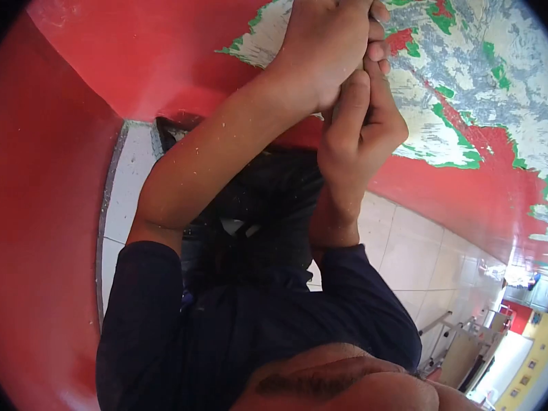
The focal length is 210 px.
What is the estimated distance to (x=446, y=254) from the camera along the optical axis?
126.4 centimetres

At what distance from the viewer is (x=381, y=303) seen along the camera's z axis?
0.23 metres

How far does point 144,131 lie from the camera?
25.05 inches

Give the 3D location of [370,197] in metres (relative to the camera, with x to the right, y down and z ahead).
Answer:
(0.455, -0.041, 0.922)

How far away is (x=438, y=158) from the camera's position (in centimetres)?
34.8

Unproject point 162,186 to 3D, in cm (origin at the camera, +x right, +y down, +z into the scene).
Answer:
(-11.5, -2.1, 19.6)

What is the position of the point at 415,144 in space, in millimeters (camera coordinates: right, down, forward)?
(291, -129, 350)

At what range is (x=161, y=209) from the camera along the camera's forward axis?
206mm

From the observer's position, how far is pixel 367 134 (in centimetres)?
14.4

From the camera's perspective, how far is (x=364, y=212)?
2.980 ft

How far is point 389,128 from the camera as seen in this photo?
136mm

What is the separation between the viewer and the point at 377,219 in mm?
947
